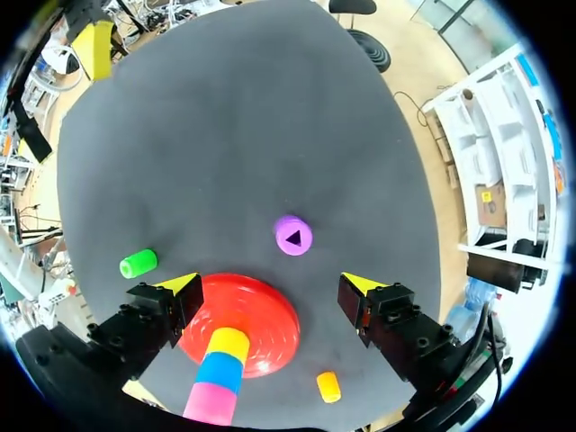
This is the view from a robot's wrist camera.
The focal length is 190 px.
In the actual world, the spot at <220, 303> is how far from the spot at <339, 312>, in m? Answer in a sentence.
The estimated distance from the spot at <339, 312> to the spot at <220, 303> is 0.149 m.

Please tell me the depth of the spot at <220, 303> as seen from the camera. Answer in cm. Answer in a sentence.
The range from the camera to the spot at <220, 303> is 18.9 cm.

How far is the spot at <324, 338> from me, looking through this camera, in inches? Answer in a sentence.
The spot at <324, 338> lies at roughly 8.4 in from the camera.

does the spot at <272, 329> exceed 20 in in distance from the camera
Nope.

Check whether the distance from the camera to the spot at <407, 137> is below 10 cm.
Nope.

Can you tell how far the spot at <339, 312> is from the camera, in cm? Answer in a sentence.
The camera sees the spot at <339, 312> at a depth of 21.2 cm.

